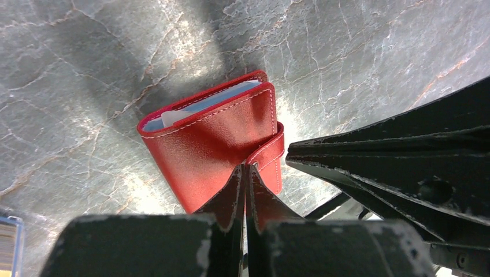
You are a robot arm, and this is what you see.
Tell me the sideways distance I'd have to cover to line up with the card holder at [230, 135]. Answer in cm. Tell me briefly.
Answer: 0.8cm left to line up with the card holder at [230, 135].
